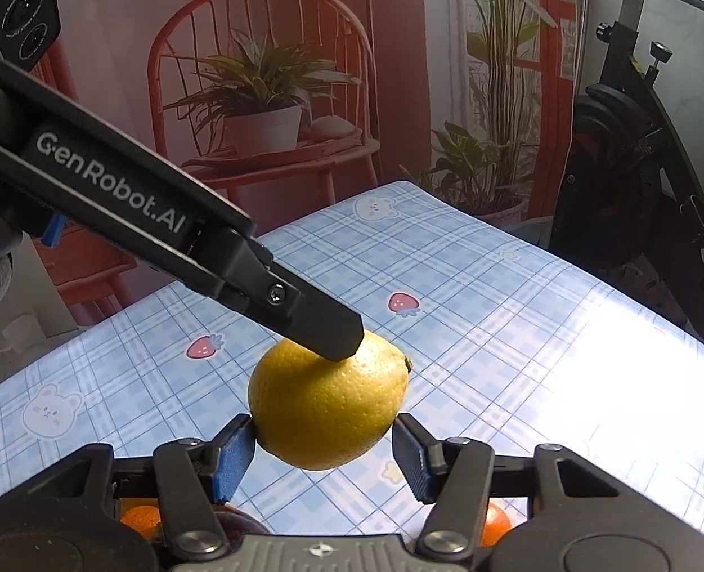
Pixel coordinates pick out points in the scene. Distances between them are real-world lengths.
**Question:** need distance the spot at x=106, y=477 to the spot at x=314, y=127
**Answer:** approximately 75.0 centimeters

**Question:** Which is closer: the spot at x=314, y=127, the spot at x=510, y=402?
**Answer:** the spot at x=510, y=402

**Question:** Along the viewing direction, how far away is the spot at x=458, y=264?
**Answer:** approximately 36.9 centimeters

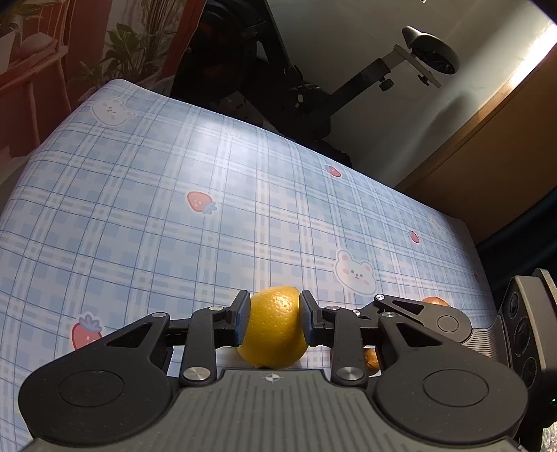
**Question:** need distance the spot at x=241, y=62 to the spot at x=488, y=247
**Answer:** approximately 104.5 centimeters

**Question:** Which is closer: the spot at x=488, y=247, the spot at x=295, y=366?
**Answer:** the spot at x=295, y=366

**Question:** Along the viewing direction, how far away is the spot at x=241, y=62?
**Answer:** approximately 80.3 centimeters

